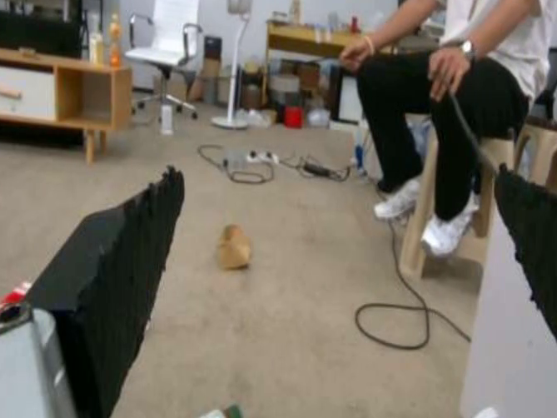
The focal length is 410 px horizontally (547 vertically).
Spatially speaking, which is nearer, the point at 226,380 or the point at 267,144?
the point at 226,380

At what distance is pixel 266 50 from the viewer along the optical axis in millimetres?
4257

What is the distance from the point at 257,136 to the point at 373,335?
2.361 metres

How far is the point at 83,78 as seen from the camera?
233.7 centimetres

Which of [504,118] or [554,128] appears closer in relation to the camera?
[504,118]

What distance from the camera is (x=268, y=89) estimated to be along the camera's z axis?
170.16 inches

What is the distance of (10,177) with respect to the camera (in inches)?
73.84

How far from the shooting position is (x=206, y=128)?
336.0cm

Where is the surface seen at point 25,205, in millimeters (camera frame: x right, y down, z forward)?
(-978, -13, 1647)

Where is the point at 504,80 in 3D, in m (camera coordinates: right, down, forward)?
(0.739, -0.315, 1.257)

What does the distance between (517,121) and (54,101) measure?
212.4 cm

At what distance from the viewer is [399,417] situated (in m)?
0.875

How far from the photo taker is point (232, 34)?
16.153ft

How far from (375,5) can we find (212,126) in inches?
104.15

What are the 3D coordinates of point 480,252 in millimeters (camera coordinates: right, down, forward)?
(714, 115, 1376)

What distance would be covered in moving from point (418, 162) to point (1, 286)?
1374 millimetres

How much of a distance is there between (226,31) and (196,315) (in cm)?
423.3

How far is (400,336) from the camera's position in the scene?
113.5cm

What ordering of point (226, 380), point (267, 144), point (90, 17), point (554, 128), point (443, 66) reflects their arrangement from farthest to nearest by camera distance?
point (90, 17) → point (267, 144) → point (554, 128) → point (443, 66) → point (226, 380)

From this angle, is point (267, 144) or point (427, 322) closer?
point (427, 322)

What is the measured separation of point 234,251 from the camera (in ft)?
4.500

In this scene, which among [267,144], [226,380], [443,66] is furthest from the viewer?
[267,144]

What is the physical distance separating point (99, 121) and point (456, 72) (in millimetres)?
1850
